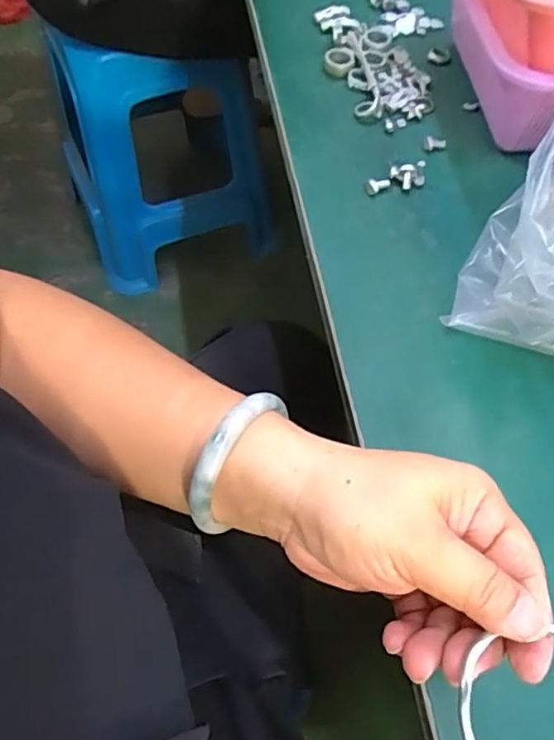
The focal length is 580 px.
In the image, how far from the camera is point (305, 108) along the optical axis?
1.641 ft

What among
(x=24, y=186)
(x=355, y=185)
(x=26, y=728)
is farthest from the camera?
(x=24, y=186)

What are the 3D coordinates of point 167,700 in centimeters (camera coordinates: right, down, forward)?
(-3.6, 11.3, 19.1)

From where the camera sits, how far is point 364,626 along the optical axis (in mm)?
779

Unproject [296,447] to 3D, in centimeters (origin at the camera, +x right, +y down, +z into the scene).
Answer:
(0.9, 3.3, 23.4)

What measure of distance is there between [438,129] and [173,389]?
353mm

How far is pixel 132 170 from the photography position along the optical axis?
3.650 feet

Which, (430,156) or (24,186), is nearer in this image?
(430,156)

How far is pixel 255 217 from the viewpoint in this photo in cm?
121.0

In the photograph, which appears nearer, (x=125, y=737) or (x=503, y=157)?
(x=125, y=737)

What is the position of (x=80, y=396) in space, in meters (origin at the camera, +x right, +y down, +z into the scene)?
(-0.087, 0.014, 0.270)

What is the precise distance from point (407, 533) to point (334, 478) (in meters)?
0.035

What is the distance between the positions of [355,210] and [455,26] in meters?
0.258

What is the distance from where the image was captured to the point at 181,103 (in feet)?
4.277

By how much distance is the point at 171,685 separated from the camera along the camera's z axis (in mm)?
198

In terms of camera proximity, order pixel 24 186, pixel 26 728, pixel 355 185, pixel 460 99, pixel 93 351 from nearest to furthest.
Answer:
pixel 26 728, pixel 93 351, pixel 355 185, pixel 460 99, pixel 24 186

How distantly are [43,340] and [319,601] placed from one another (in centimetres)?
65.2

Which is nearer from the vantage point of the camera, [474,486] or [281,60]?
[474,486]

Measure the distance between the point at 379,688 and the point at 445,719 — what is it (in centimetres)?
57.5

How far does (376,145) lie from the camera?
473 mm

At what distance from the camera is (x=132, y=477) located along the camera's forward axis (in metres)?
0.284

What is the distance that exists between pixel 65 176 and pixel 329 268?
120.0cm

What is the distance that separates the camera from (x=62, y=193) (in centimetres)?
146.9
